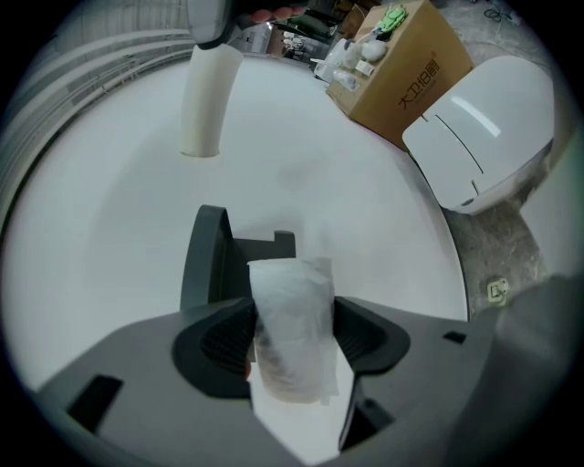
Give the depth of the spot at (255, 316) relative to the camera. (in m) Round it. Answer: About 0.06 meters
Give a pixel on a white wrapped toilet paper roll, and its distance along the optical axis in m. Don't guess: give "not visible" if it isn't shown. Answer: (290, 327), 0.06 meters
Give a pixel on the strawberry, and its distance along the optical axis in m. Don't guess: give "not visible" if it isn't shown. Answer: not visible
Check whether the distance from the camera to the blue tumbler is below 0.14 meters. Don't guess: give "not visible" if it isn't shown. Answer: not visible
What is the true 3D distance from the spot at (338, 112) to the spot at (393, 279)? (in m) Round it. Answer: About 0.73 meters
